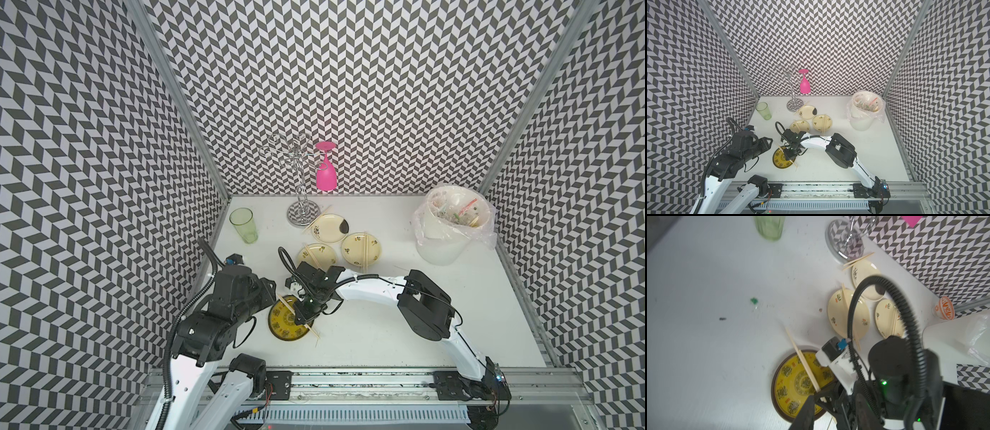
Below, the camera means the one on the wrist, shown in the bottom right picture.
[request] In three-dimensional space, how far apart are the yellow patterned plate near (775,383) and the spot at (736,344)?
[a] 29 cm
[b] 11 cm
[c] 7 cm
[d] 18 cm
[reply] b
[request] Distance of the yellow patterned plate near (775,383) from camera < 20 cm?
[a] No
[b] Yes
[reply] a
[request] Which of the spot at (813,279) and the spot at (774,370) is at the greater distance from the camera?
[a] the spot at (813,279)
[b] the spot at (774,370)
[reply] a
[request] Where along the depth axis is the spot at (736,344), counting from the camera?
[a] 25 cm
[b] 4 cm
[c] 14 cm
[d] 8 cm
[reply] a
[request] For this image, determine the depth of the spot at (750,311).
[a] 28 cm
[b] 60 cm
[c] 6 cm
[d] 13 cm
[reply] a
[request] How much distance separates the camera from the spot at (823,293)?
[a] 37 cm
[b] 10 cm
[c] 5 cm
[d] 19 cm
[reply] a
